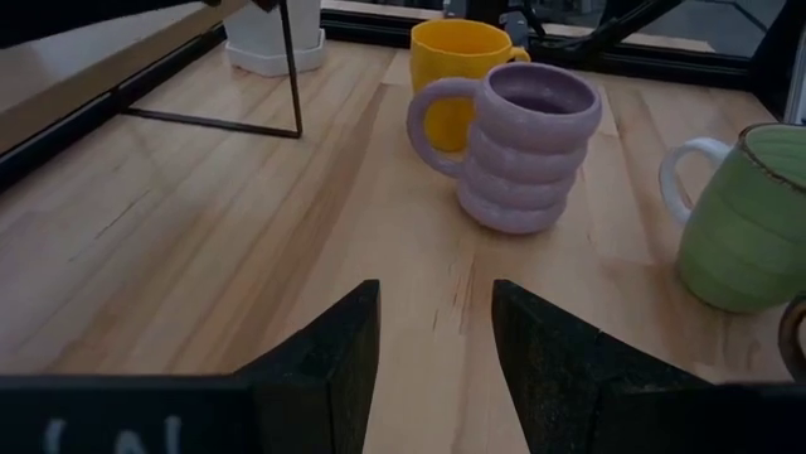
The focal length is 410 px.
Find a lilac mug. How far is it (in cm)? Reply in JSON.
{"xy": [523, 145], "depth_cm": 26.0}
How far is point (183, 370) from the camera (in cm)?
23.2
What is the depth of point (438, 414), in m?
0.22
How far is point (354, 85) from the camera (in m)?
0.49
